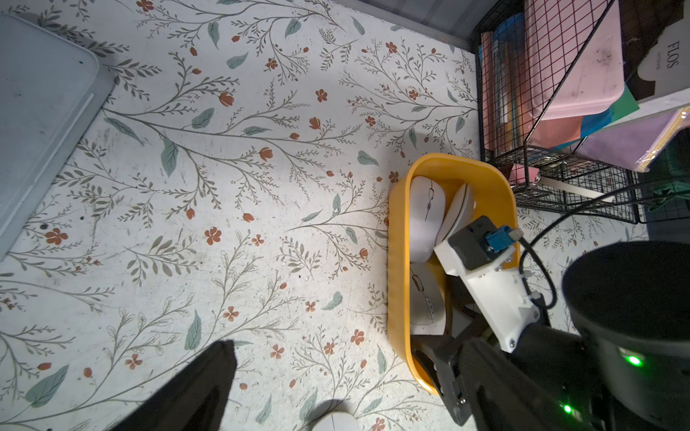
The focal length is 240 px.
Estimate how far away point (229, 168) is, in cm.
27.4
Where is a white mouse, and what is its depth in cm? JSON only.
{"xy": [427, 196], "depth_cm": 30.1}
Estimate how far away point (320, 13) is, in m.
0.339
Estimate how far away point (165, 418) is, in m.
0.061
